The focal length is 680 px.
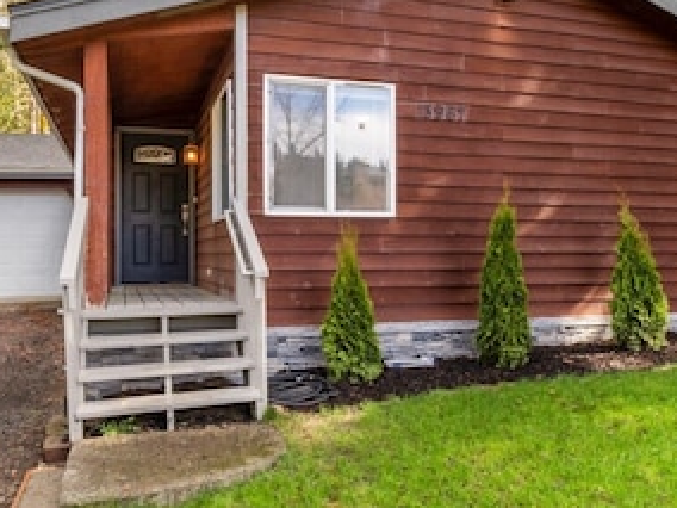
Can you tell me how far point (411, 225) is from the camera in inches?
248

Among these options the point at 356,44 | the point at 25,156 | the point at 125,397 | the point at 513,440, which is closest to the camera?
the point at 513,440

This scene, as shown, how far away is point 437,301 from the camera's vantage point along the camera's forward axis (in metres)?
6.38

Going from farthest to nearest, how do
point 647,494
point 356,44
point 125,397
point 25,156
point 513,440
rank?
point 25,156, point 356,44, point 125,397, point 513,440, point 647,494

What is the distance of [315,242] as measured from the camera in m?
6.02

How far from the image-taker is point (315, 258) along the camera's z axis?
602 centimetres

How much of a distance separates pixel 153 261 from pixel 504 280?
17.1 feet

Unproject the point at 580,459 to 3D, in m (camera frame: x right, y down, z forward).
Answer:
(1.33, 1.13, 3.72)

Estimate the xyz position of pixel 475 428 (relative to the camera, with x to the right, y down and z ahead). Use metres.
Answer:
(0.87, 1.11, 4.31)

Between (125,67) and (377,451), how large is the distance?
451cm

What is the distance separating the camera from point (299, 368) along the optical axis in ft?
19.1

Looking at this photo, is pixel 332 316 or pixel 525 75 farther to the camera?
pixel 525 75

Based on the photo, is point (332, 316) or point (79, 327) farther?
point (332, 316)

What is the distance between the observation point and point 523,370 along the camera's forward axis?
5.79 metres

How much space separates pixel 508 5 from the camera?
6.62m

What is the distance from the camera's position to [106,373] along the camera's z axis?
14.7 ft

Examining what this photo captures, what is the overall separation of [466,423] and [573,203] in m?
3.27

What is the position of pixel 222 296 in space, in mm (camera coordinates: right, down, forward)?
(-1049, 394, 6234)

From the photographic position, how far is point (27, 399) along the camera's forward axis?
651cm

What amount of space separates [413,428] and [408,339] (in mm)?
1917

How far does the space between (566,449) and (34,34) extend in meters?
4.58

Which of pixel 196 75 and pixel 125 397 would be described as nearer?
pixel 125 397

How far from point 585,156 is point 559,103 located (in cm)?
60
